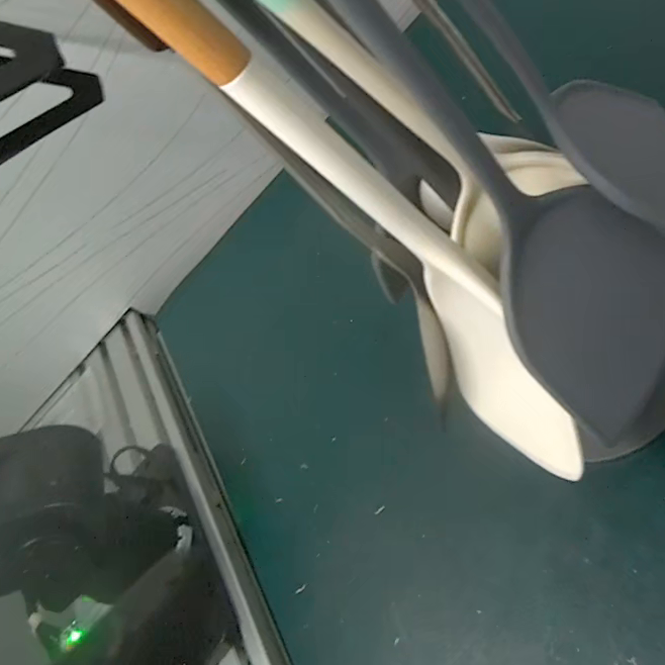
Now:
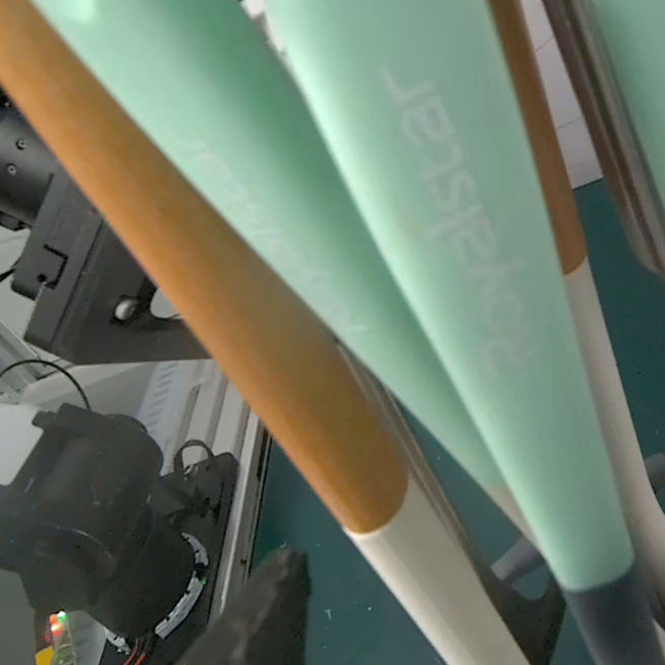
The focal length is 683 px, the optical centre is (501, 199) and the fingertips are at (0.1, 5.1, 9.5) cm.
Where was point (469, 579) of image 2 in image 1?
[318, 110]
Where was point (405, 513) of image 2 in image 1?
[252, 67]
